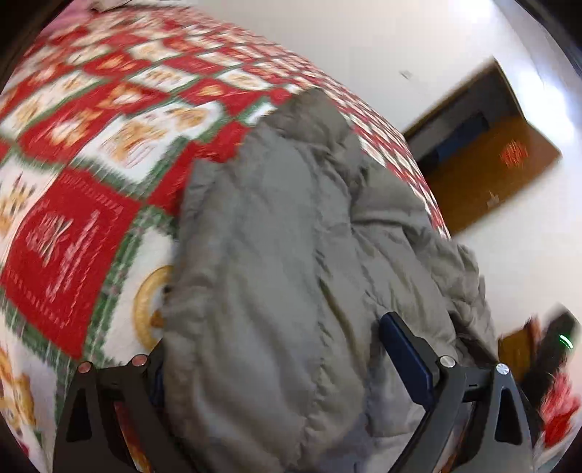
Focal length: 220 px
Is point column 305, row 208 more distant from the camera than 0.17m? Nope.
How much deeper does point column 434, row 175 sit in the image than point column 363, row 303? 2.083m.
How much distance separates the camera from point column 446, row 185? 1.990m.
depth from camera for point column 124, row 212 0.104m.
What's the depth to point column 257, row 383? 0.067m.
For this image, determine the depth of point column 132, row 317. 0.086m.
